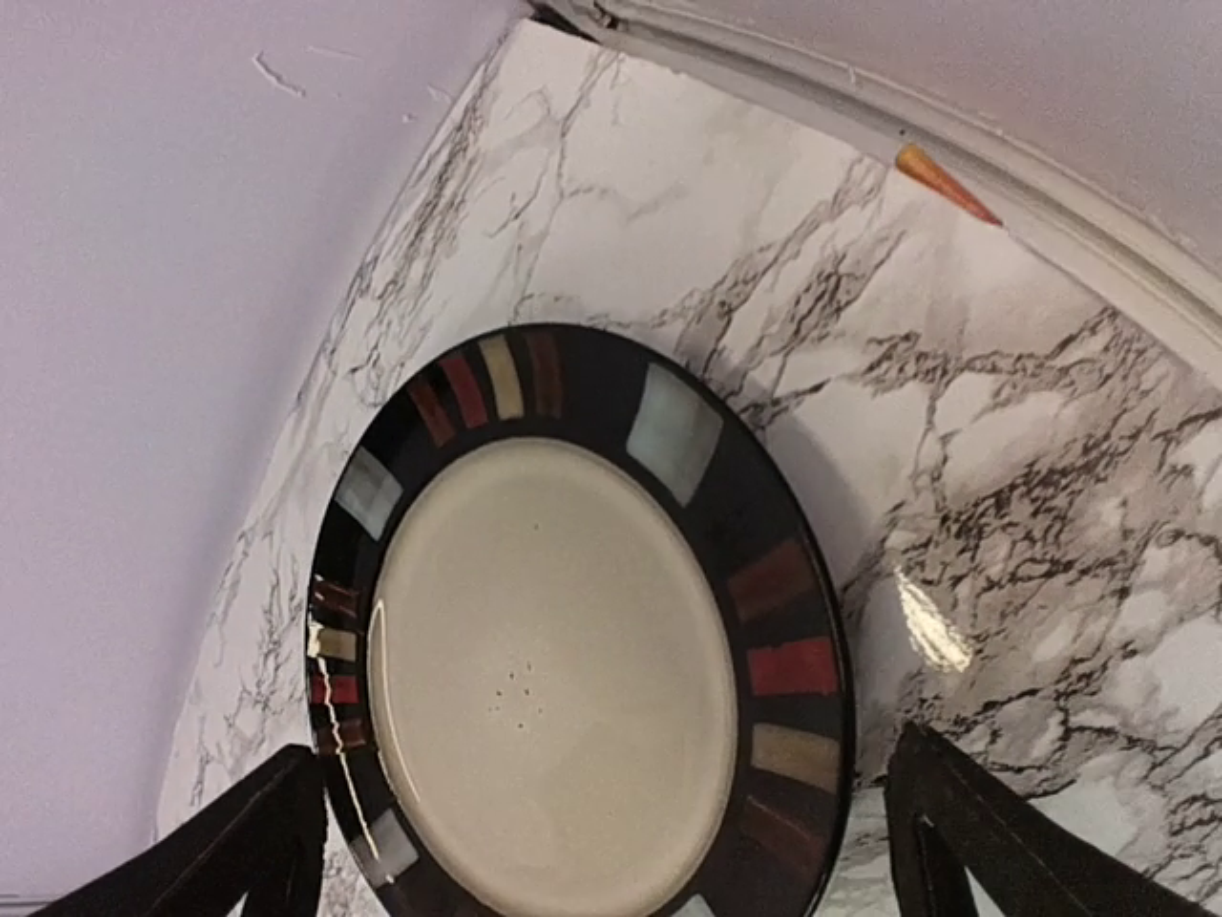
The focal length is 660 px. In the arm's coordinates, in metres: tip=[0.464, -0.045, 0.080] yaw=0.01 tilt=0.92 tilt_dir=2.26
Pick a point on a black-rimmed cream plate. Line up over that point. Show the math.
Black-rimmed cream plate: pixel (579, 667)
Spot straight below the gripper: (762, 724)
Gap right in the picture ≈ -0.067 m
Gap up in the picture ≈ 0.009 m
Picture right, in the arm's axes = (cos(yaw), sin(yaw)) = (cos(0.01), sin(0.01)) = (1.000, 0.010)
Picture up, in the arm's axes = (-sin(yaw), cos(yaw)) = (-0.010, 1.000)
Move = gap right × picture right + gap up × picture up = -0.067 × (1.000, 0.010) + 0.009 × (-0.010, 1.000) = (-0.067, 0.008) m
Goal = tip + move = (0.464, -0.045) + (-0.067, 0.008) = (0.397, -0.037) m
Distance to move = √((-0.067)² + 0.008²) = 0.067 m
Already lined up (within 0.02 m)? 0.067 ≥ 0.02, so no
